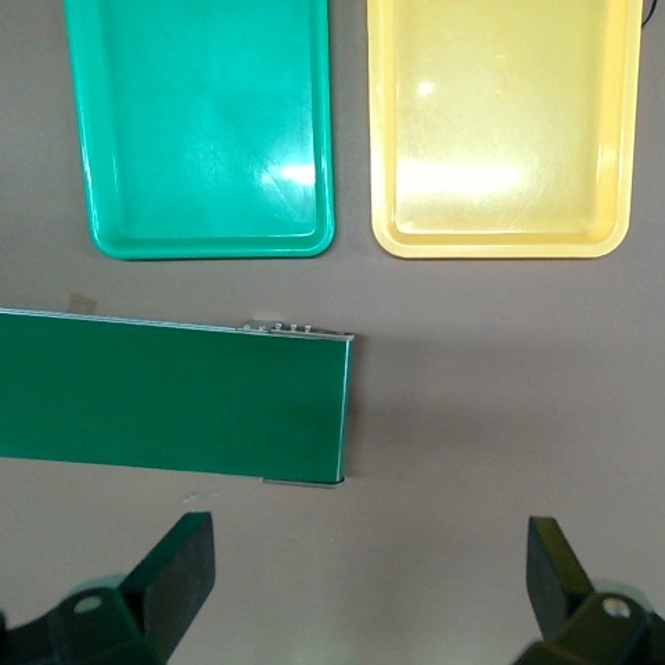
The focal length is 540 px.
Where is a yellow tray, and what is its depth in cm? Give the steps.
Pixel: (504, 97)
Edge pixels: (371, 128), (633, 128)
Span in pixels = 633 - 371 = 262 px
True span ~ 26.3 cm
Distance = focal length * true span / span in pixels = 540 * 26.3 / 262 = 54.2 cm
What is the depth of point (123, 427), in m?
0.535
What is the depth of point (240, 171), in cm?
56.1
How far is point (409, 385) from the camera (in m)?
0.603
